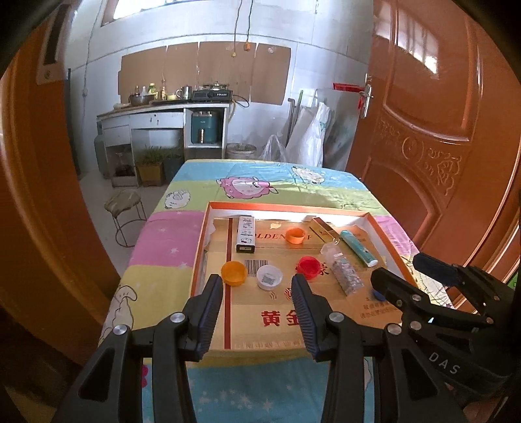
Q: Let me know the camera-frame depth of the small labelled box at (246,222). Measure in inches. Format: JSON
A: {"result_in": 12.2}
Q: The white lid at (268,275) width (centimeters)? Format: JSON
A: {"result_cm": 3.0}
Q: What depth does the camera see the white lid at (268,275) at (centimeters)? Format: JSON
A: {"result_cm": 23.2}
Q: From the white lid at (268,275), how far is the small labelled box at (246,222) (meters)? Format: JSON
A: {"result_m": 0.106}
